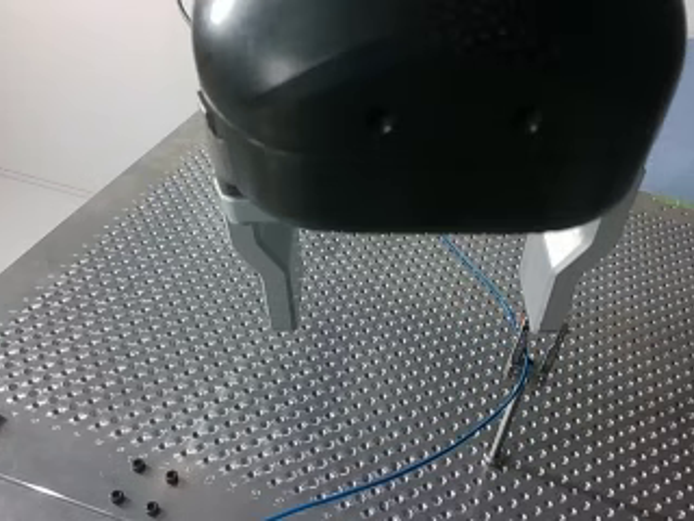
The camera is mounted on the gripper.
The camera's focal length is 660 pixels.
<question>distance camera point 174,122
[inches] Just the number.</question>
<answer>68.9</answer>
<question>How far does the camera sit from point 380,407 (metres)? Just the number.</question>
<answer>0.608</answer>
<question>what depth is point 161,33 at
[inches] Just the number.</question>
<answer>63.1</answer>
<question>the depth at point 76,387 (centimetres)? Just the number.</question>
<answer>59.6</answer>
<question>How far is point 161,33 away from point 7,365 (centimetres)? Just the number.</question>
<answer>118.7</answer>
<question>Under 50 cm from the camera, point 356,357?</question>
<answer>Nope.</answer>
